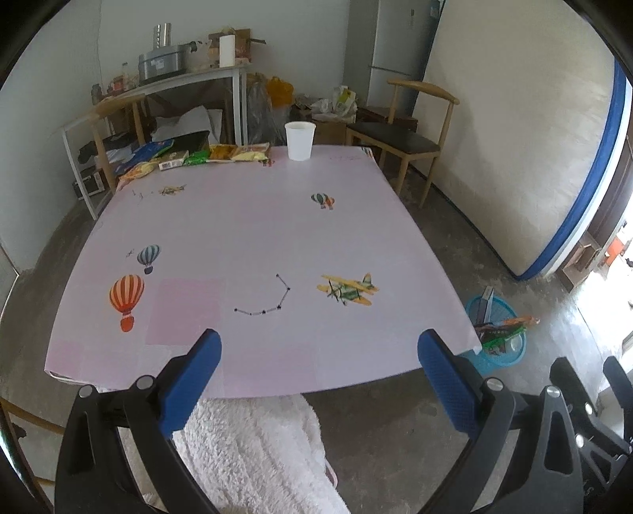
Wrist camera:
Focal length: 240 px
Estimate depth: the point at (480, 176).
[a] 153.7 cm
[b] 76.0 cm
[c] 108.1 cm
c
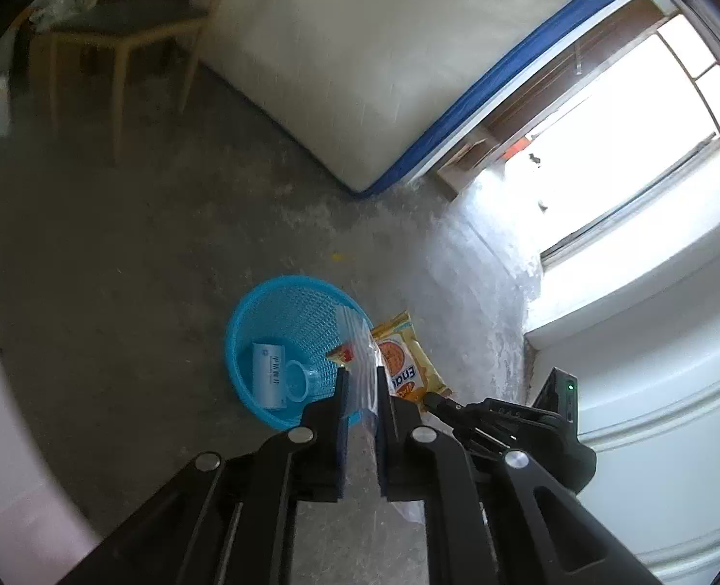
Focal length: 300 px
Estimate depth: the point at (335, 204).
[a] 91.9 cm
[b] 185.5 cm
a
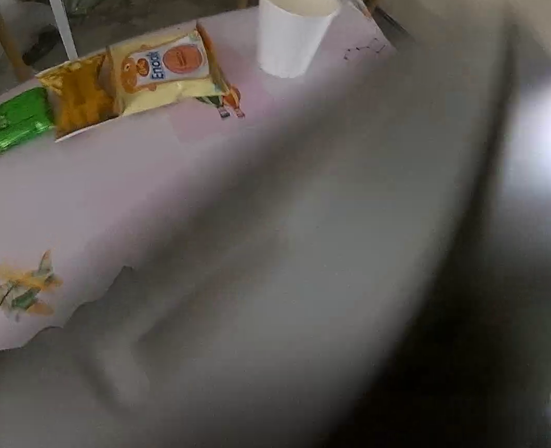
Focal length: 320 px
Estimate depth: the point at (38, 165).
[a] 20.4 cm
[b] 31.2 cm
a
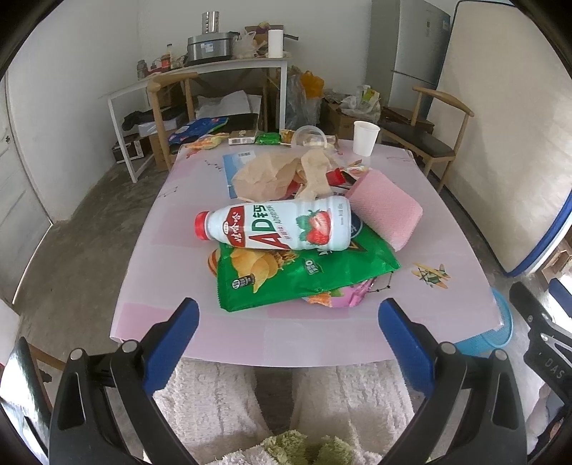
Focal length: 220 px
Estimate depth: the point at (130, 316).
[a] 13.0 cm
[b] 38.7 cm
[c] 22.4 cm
c
